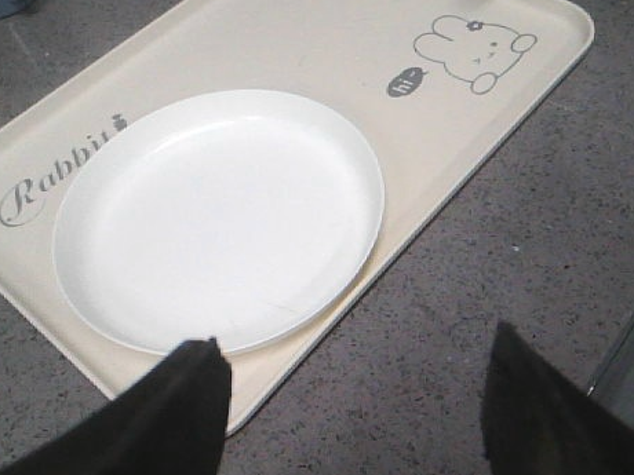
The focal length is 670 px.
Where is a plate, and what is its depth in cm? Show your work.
Position in the image: (225, 216)
Endpoints: (57, 221), (381, 221)
Size in the image = 381 - 57 = 324 px
Real size ≈ 18.1 cm
Depth = focal length * real size / size in the image = 670 * 18.1 / 324 = 37.4 cm
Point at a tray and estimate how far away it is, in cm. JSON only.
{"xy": [433, 51], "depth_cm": 46.2}
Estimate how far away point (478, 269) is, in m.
0.359
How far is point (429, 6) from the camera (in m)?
0.491
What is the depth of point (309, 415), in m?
0.322
